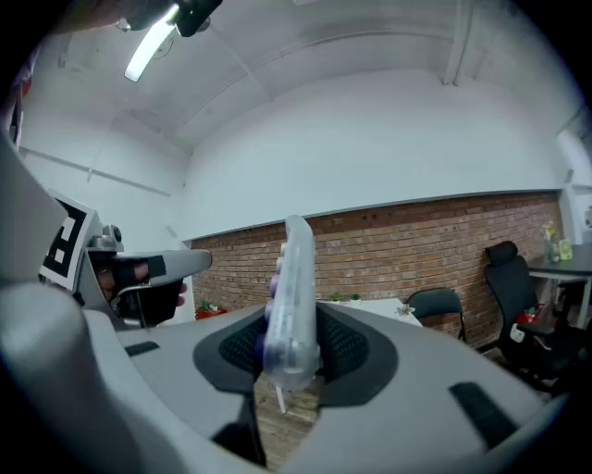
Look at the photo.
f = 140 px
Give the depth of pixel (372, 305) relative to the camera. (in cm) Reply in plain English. From where the picture was taken, pixel (372, 305) is about 81.2 centimeters away.
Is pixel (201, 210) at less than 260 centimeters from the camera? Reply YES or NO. YES.
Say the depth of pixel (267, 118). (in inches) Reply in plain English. The camera is separated from pixel (267, 118) by 50.5 inches.
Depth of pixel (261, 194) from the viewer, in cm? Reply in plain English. From the viewpoint of this photo, pixel (261, 194) is 117.3 centimeters away.
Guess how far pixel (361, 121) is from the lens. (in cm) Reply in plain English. From the viewpoint of this photo, pixel (361, 121) is 90.4 centimeters away.
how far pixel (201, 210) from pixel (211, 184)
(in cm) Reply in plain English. The vector from pixel (201, 210) to pixel (211, 184) has a length of 34.3 centimeters.
